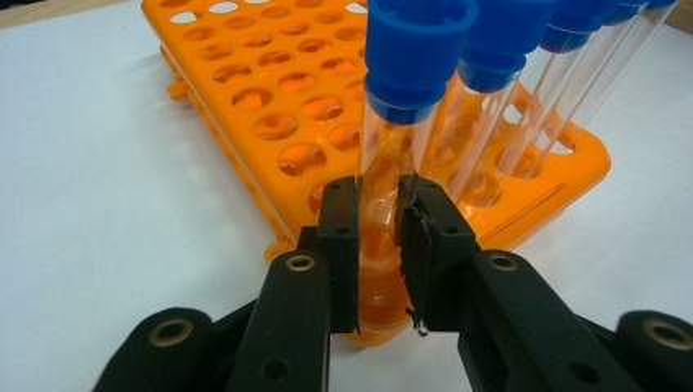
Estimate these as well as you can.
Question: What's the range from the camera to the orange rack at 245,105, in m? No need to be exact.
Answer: approximately 0.16 m

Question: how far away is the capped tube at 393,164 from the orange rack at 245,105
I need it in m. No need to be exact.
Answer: approximately 0.11 m

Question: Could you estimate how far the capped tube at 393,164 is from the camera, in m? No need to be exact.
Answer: approximately 0.07 m

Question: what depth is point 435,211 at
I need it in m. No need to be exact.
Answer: approximately 0.08 m

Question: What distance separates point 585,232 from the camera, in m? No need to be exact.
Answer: approximately 0.17 m

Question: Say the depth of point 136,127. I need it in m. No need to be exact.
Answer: approximately 0.21 m

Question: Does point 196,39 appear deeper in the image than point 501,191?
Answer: yes

